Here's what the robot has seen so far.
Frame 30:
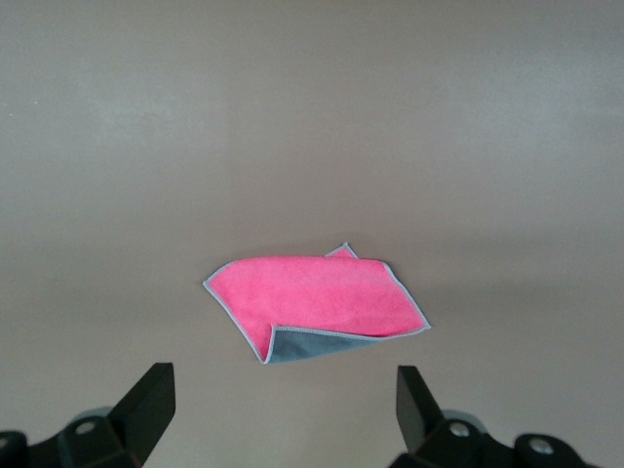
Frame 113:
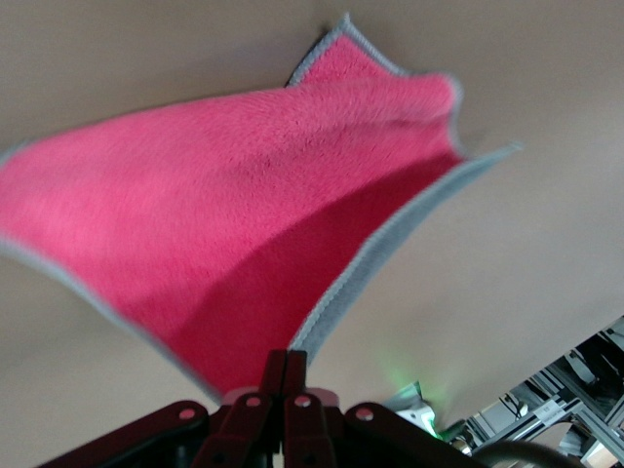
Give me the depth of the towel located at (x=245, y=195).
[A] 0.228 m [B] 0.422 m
[A] 0.228 m
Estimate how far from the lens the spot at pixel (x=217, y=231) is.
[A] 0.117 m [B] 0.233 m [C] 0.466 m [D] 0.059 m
[B] 0.233 m
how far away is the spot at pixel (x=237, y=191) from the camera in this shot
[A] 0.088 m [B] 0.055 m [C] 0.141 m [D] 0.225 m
[D] 0.225 m
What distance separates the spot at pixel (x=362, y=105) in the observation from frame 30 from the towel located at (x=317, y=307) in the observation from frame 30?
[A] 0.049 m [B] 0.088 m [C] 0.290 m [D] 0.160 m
[C] 0.290 m
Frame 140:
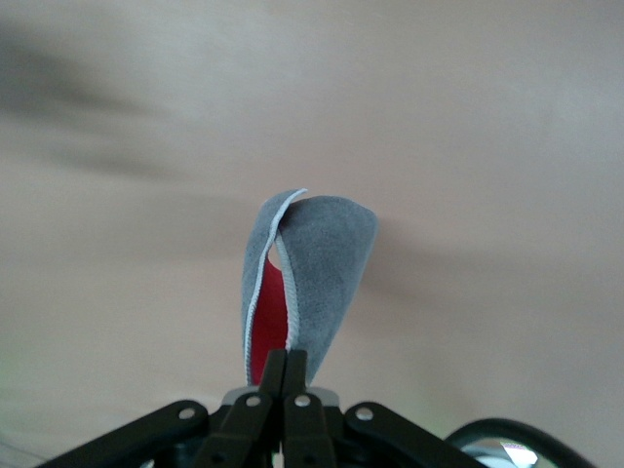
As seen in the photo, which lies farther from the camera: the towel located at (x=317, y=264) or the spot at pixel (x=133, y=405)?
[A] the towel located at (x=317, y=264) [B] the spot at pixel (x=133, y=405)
[B] the spot at pixel (x=133, y=405)
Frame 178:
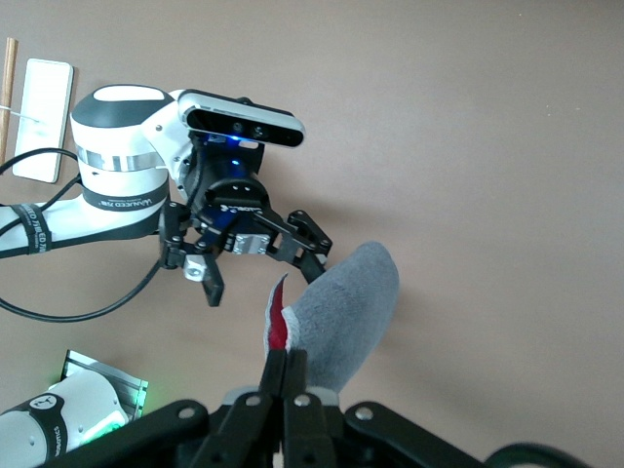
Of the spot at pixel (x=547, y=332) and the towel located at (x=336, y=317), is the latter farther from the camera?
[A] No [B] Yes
[A] No
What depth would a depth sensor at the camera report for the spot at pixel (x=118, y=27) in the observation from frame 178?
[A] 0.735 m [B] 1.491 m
[A] 0.735 m
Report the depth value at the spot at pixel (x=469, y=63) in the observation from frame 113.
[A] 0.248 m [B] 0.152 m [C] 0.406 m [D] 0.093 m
[A] 0.248 m
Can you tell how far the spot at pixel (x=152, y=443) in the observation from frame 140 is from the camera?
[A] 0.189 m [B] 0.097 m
[B] 0.097 m
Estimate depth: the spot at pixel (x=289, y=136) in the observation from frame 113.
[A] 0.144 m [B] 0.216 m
[B] 0.216 m
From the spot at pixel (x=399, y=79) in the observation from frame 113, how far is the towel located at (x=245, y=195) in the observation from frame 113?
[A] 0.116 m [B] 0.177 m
[A] 0.116 m
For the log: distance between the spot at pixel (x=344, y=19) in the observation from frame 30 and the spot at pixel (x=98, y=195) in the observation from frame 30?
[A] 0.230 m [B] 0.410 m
[B] 0.410 m
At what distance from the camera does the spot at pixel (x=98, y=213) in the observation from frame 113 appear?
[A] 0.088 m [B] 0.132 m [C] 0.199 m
[C] 0.199 m
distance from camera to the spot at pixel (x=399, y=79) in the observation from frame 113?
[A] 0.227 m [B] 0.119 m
[A] 0.227 m
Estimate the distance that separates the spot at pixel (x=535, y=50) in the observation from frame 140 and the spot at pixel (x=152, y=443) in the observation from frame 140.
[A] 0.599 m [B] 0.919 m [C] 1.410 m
[A] 0.599 m
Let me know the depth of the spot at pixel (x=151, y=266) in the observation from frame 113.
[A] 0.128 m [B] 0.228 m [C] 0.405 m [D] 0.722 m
[B] 0.228 m
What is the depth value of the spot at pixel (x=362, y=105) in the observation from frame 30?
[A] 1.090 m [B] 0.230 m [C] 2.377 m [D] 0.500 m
[D] 0.500 m
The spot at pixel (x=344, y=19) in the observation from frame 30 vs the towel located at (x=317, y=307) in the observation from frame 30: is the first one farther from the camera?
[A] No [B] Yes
[A] No
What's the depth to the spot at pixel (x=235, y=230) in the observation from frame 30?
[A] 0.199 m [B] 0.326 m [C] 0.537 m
[C] 0.537 m
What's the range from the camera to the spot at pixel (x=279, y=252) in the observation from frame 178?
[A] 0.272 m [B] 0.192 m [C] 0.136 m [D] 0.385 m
[D] 0.385 m
